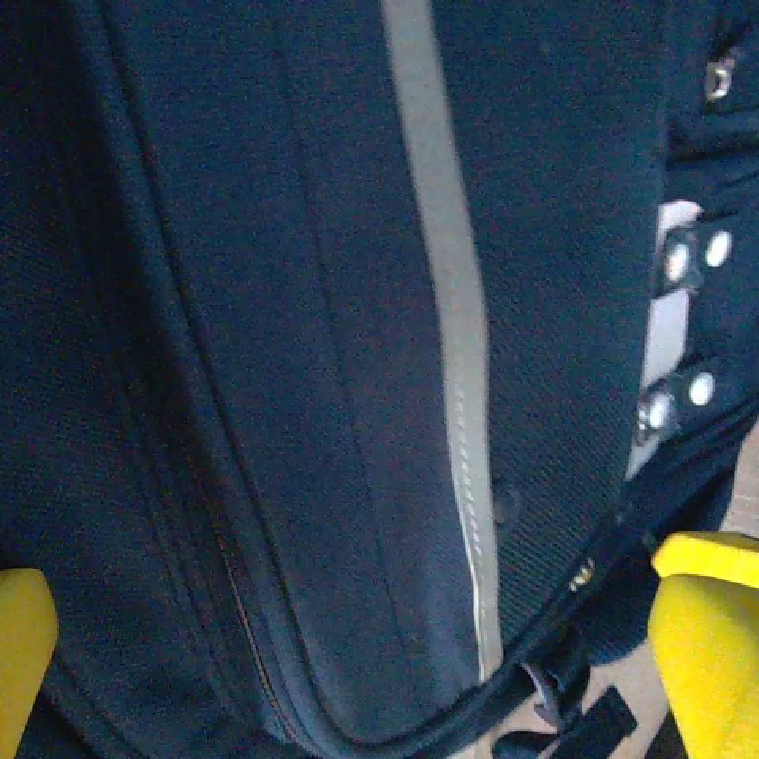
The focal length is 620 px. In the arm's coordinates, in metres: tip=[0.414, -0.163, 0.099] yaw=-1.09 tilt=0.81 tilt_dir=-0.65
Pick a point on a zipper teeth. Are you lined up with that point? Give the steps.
Zipper teeth: pixel (241, 612)
Spot straight below the gripper: (265, 557)
Error right in the picture ~ -0.001 m
Error up in the picture ~ -0.013 m
Picture right, in the arm's axes = (cos(yaw), sin(yaw)) = (cos(-1.09), sin(-1.09)) = (0.462, -0.887)
Picture up, in the arm's axes = (-sin(yaw), cos(yaw)) = (0.887, 0.462)
Move = error right * picture right + error up * picture up = -0.001 * (0.462, -0.887) + (-0.013) * (0.887, 0.462) = (-0.012, -0.005) m
New position = tip + move = (0.414, -0.163) + (-0.012, -0.005) = (0.402, -0.168) m
Length of the move = sqrt((-0.012)**2 + (-0.005)**2) = 0.013 m
Lined up (within 0.02 m)? 0.013 < 0.02, so yes
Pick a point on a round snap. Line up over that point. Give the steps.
Round snap: pixel (701, 388)
Spot straight below the gripper: (265, 557)
Error right in the picture ~ 0.222 m
Error up in the picture ~ 0.005 m
Picture right, in the arm's axes = (cos(yaw), sin(yaw)) = (cos(-1.09), sin(-1.09)) = (0.462, -0.887)
Picture up, in the arm's axes = (-sin(yaw), cos(yaw)) = (0.887, 0.462)
Move = error right * picture right + error up * picture up = 0.222 * (0.462, -0.887) + 0.005 * (0.887, 0.462) = (0.107, -0.195) m
New position = tip + move = (0.414, -0.163) + (0.107, -0.195) = (0.521, -0.358) m
Length of the move = sqrt(0.107**2 + (-0.195)**2) = 0.222 m
Lined up before moving (within 0.02 m)? 0.222 >= 0.02, so no
